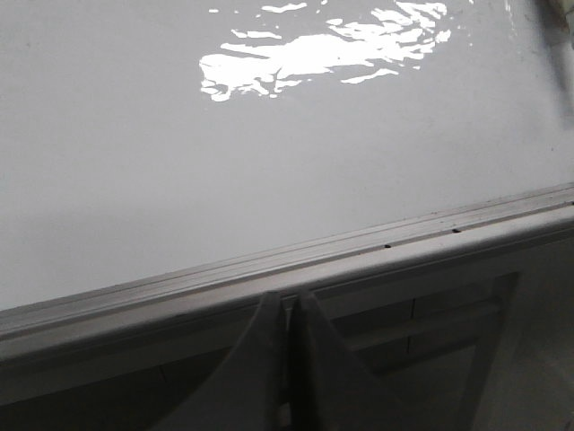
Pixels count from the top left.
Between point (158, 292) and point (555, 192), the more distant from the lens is point (555, 192).
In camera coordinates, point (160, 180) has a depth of 19.2 cm.
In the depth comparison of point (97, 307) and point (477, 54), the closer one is point (97, 307).
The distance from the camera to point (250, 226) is 19.2 cm.
